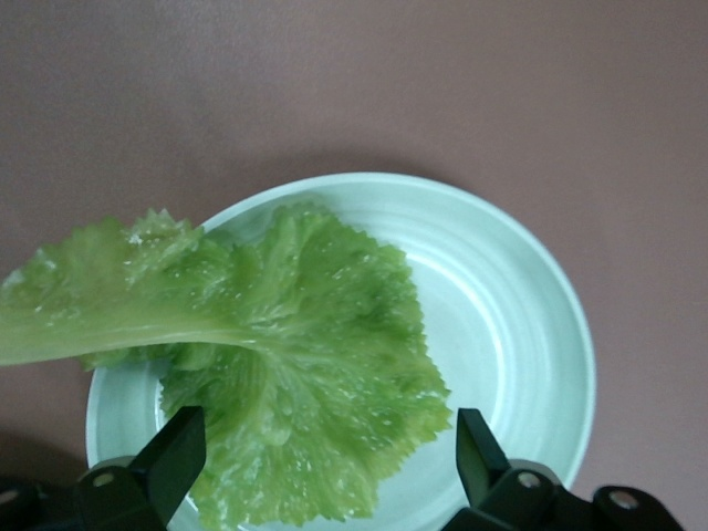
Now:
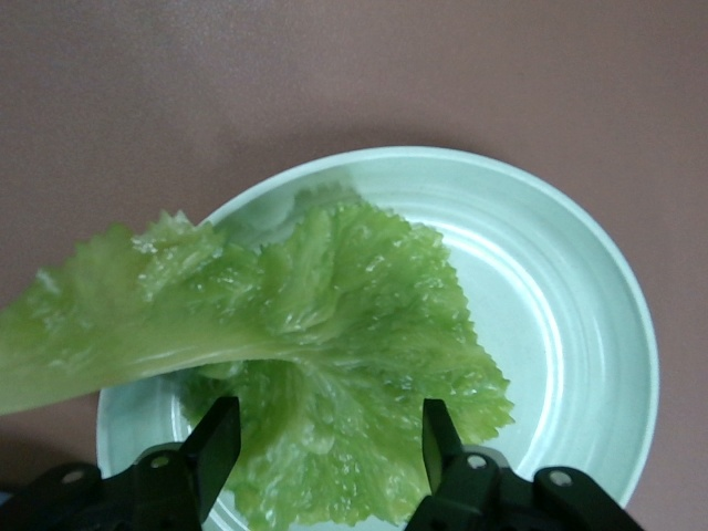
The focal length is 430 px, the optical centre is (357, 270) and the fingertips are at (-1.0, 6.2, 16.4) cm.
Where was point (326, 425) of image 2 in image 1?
[285, 416]
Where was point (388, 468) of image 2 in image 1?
[340, 460]
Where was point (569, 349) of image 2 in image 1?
[519, 351]
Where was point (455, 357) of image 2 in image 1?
[405, 365]
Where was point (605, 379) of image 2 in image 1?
[551, 379]
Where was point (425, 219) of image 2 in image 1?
[386, 236]
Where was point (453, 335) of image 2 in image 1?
[406, 345]
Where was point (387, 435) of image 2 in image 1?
[339, 432]
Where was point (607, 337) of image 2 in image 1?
[552, 342]
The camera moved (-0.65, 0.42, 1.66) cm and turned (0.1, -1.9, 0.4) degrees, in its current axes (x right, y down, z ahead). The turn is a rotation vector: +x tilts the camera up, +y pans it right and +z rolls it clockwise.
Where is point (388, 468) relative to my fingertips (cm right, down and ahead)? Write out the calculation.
Same point in image 1: (340, 460)
Lens distortion: small, but the point shifts too little to triangulate reliably
Estimated depth ≈ 14.6 cm
Right of the camera = (x − centre x) × depth / focal length = (388 − 357) × 14.6 / 430 = 1.1 cm
Down from the camera = (y − centre y) × depth / focal length = (468 − 270) × 14.6 / 430 = 6.7 cm
From the fingertips = (right, down, depth) − fingertips = (1.1, 6.7, 14.6) − (-1.0, 6.2, 16.4) = (2.1, 0.5, -1.8) cm
Between the fingers? maybe
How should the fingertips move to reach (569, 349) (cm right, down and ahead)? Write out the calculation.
Same point in image 1: (519, 351)
Lens distortion: small
Without the rotation = (519, 351) rotated by (-0.1, 1.9, -0.4) degrees = (536, 352)
Parallax in x = 536 − 569 = -33 px
Pixels from centre = 536 − 357 = 179 px
Depth = (focal length × move right − pixels from centre × move ahead) / parallax = (430 × (-0.65) − 179 × 1.66) / (-33) = (-279.5 − 297.14) / (-33) = -576.64 / (-33) = 17.5 cm
Right of the camera = (x − centre x) × depth / focal length = (569 − 357) × 17.5 / 430 = 8.6 cm
Down from the camera = (y − centre y) × depth / focal length = (349 − 270) × 17.5 / 430 = 3.2 cm
From the fingertips = (right, down, depth) − fingertips = (8.6, 3.2, 17.5) − (-1.0, 6.2, 16.4) = (9.6, -3.0, 1.1) cm
Between the fingers? no
